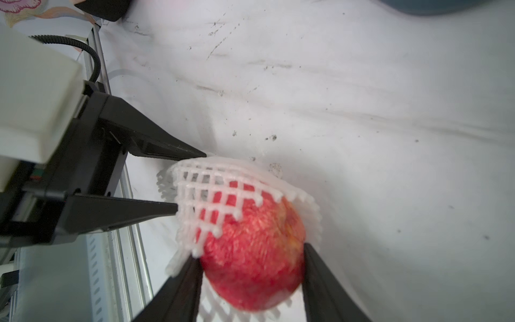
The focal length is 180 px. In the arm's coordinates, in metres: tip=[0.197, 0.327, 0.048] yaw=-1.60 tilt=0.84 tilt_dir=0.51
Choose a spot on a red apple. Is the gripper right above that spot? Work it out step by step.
Red apple: pixel (250, 265)
Spot straight below the gripper: (253, 257)
Offset right in the picture ≈ 0.011 m
Offset up in the picture ≈ 0.003 m
Picture right, in the arm's axes = (cos(yaw), sin(yaw)) = (cos(-1.60), sin(-1.60)) = (-0.029, -1.000)
Picture up, in the arm's axes = (-sin(yaw), cos(yaw)) = (1.000, -0.029)
Move = offset right × picture right + offset up × picture up = 0.011 × (-0.029, -1.000) + 0.003 × (1.000, -0.029) = (0.003, -0.011) m
New position = tip + move = (0.197, 0.327) + (0.003, -0.011) = (0.200, 0.316) m
Distance to move = √(0.003² + (-0.011)²) = 0.011 m
Lined up (within 0.02 m)? 0.011 < 0.02, so yes
